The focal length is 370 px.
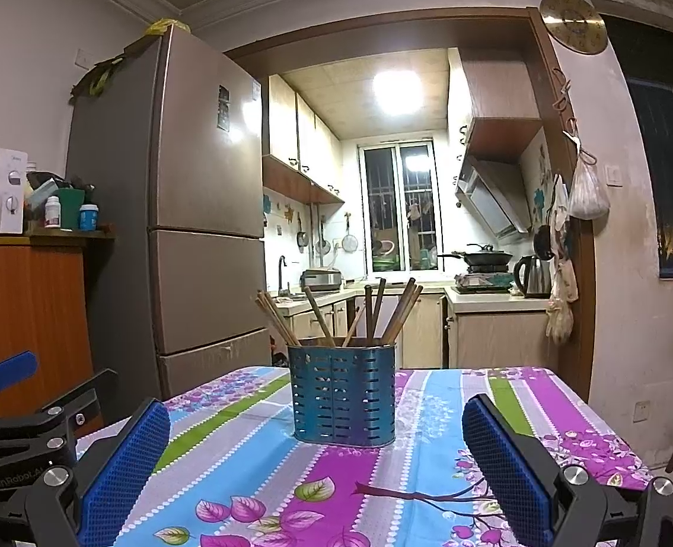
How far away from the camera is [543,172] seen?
1.668 meters

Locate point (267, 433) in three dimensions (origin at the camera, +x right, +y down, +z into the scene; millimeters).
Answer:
(-100, 236, 495)

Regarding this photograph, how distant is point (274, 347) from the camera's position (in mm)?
1822

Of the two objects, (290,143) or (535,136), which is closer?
(535,136)

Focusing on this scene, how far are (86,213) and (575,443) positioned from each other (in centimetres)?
121.0

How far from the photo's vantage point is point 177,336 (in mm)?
940

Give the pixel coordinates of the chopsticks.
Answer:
[377,308]

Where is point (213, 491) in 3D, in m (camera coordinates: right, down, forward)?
(-0.133, 0.239, 0.333)

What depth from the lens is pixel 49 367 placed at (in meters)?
0.742

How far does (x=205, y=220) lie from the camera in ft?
3.531

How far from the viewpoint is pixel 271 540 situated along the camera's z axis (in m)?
0.255

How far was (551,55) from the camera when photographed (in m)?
1.176

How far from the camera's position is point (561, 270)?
1.302m

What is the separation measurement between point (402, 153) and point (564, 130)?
250.9 cm

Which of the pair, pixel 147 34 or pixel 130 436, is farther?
pixel 147 34

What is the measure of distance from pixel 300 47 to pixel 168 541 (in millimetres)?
1897

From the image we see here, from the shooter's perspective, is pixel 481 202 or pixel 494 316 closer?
pixel 494 316

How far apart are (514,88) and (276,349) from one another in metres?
1.799
